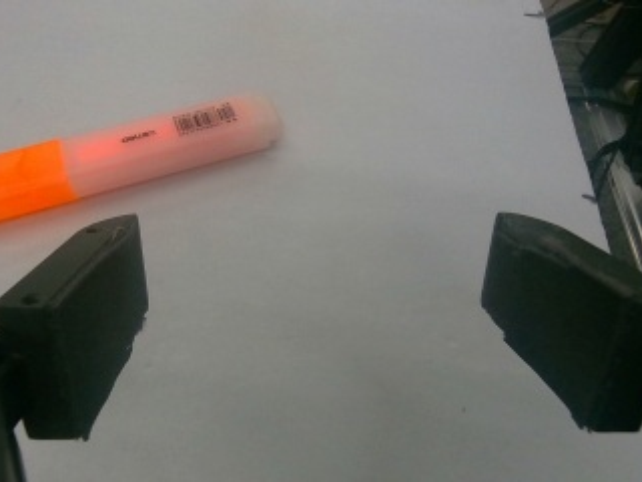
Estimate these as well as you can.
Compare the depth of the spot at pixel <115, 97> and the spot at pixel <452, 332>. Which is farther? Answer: the spot at pixel <115, 97>
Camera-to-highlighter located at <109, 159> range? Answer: approximately 5.9 inches
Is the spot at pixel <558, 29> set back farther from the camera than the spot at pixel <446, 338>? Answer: yes
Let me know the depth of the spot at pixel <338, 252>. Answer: approximately 6.1 inches
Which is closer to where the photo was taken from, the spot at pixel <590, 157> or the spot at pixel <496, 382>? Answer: the spot at pixel <496, 382>
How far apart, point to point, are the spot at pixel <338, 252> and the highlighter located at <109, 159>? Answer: approximately 3.5 inches
